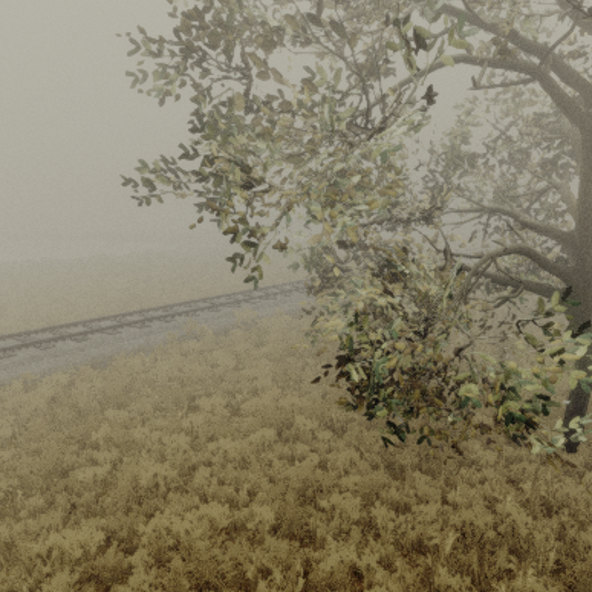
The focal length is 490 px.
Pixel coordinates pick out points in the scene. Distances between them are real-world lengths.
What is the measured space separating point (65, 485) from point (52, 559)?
6.66 feet

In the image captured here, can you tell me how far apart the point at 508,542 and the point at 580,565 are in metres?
1.17

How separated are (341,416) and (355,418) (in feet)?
1.08

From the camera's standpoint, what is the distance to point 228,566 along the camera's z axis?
6647 mm

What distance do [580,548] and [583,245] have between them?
5.58 metres

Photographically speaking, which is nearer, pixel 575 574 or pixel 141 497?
pixel 575 574

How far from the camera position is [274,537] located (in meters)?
7.07

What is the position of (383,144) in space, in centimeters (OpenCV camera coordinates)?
(98, -166, 529)

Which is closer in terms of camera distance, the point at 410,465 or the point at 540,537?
the point at 540,537

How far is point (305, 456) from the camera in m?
9.79

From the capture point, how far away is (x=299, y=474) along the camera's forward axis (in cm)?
869

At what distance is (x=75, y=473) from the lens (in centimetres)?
909

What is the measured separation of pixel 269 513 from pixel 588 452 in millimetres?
6181

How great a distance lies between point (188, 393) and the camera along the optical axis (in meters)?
12.9

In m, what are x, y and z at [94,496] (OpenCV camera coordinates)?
(-3.36, 3.41, 8.74)

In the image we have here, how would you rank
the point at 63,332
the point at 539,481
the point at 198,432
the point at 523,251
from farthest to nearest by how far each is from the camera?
the point at 63,332
the point at 198,432
the point at 523,251
the point at 539,481

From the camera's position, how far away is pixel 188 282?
30204 mm

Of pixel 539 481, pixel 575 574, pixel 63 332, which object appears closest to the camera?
pixel 575 574

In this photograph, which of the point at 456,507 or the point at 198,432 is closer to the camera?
the point at 456,507

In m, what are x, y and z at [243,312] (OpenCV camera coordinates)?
(-1.89, 0.66, 19.17)

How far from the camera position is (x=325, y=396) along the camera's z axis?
1309cm
